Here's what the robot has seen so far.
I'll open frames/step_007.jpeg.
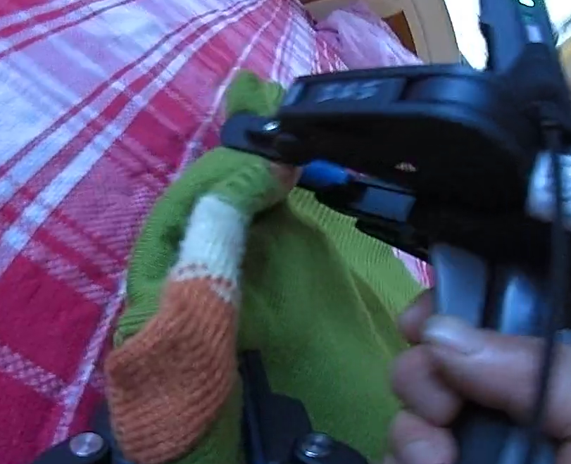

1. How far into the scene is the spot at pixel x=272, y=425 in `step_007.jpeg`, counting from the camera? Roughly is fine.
Approximately 89 mm.
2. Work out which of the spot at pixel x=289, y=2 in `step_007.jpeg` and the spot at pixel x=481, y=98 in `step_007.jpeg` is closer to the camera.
The spot at pixel x=481, y=98 in `step_007.jpeg`.
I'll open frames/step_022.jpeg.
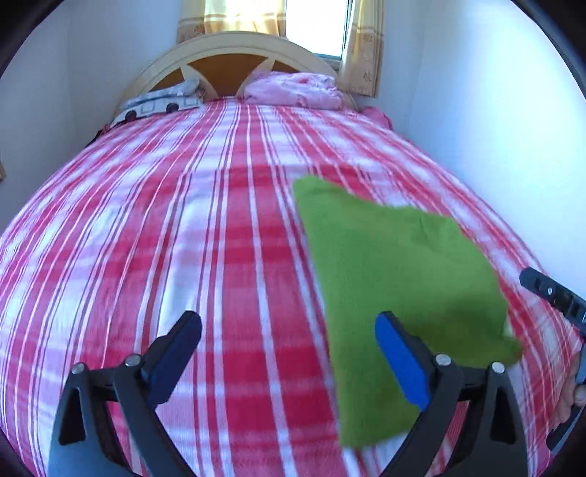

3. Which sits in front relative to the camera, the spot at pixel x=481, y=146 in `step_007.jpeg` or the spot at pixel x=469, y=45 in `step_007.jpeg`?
The spot at pixel x=481, y=146 in `step_007.jpeg`.
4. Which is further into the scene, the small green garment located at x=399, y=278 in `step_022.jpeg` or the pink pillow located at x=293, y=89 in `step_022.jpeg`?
The pink pillow.
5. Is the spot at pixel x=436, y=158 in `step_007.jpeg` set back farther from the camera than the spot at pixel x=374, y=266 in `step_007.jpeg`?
No.
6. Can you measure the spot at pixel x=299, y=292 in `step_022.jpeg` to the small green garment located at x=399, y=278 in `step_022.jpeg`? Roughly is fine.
Approximately 94 mm.
